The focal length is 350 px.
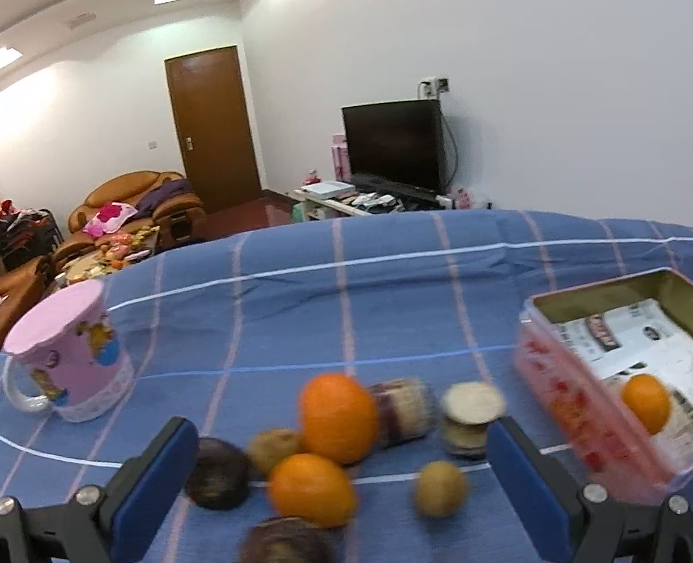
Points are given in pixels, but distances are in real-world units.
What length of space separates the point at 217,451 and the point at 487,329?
20.3 centimetres

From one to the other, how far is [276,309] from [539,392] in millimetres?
207

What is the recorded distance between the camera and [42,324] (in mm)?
183

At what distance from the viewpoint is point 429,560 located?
11.0 centimetres

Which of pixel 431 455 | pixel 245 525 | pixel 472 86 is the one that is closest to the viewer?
pixel 245 525

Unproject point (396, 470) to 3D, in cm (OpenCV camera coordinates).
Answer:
(2.6, 9.5, 15.7)

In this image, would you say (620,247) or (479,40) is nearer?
(620,247)

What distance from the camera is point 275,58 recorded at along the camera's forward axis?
289.0cm

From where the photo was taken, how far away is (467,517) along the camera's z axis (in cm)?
12.6

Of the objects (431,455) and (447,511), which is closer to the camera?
(447,511)

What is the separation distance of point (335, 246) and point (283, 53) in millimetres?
3277

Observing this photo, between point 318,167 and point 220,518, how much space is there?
294.3 cm

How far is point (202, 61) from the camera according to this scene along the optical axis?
10.982ft

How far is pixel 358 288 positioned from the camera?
277 millimetres

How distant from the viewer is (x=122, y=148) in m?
3.206

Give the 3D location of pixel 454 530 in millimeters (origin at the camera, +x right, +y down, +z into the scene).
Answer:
(50, 110, 121)

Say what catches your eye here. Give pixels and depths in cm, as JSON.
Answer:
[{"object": "cloth", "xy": [294, 297], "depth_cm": 28.1}]

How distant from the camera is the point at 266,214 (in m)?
3.676
